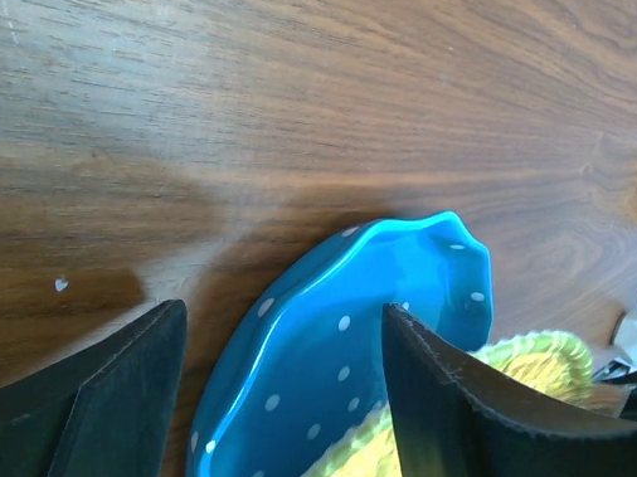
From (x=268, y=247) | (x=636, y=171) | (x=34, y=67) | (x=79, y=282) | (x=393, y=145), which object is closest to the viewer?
(x=34, y=67)

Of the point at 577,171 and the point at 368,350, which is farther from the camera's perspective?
the point at 577,171

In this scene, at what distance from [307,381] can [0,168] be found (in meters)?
0.142

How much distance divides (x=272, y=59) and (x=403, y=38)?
0.068m

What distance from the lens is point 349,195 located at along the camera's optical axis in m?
0.206

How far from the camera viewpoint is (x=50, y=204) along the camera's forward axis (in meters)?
0.126

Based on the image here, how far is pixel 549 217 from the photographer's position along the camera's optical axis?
368 millimetres

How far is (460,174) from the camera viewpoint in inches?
10.31

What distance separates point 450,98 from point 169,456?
197mm

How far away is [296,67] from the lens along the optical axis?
0.548 ft

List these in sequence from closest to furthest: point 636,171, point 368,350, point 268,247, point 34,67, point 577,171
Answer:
point 34,67 → point 268,247 → point 368,350 → point 577,171 → point 636,171

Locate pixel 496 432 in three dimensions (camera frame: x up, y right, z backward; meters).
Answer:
(-0.024, 0.022, -0.062)

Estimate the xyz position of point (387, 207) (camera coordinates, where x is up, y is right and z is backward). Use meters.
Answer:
(0.014, 0.031, -0.226)

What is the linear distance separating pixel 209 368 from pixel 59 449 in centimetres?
11.1

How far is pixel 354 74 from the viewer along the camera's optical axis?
0.187 metres

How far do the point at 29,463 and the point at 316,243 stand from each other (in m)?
0.145

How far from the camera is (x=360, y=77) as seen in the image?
7.45 inches

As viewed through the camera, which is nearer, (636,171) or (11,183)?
(11,183)

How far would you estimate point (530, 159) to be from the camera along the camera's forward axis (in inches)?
12.42

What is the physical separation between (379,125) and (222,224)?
8.2 centimetres

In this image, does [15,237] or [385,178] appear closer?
[15,237]

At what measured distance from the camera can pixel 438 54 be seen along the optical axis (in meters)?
0.218

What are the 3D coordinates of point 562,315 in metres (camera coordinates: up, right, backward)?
(-0.072, 0.230, -0.465)
